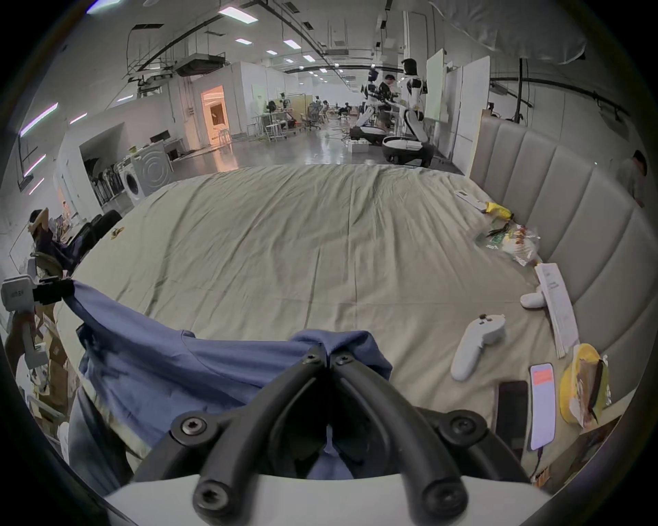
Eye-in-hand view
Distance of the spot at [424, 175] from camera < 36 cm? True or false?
False.
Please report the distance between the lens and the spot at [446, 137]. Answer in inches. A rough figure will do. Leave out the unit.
103
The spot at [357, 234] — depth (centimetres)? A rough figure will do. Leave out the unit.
45
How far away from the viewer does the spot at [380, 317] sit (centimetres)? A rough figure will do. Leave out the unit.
30
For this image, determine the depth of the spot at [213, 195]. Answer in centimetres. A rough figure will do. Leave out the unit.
67
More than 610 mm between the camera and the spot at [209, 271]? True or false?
False.
